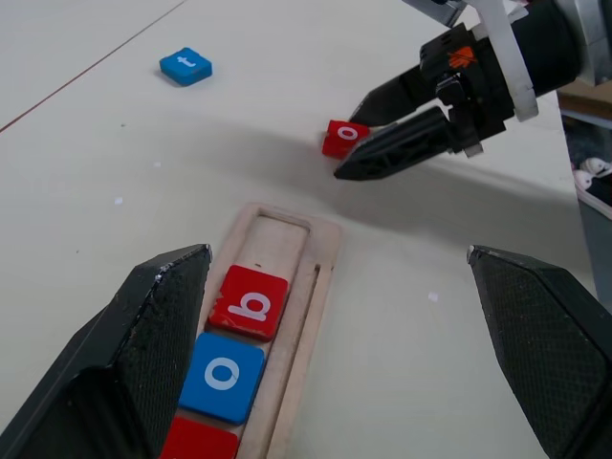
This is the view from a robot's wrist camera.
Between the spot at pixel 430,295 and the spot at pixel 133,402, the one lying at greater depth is the spot at pixel 430,295.
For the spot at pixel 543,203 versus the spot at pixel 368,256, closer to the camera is the spot at pixel 368,256.
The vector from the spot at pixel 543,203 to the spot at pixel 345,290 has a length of 6.5 inches.
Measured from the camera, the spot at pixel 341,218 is 9.2 inches away.
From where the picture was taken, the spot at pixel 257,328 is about 6.8 inches away.
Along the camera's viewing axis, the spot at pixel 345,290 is 8.0 inches out.
